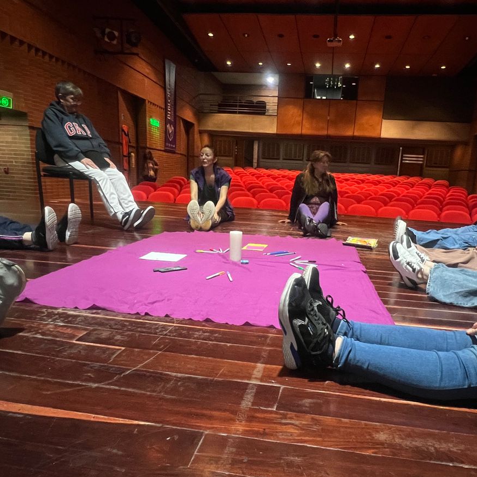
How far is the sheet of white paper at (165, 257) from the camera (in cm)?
261.2
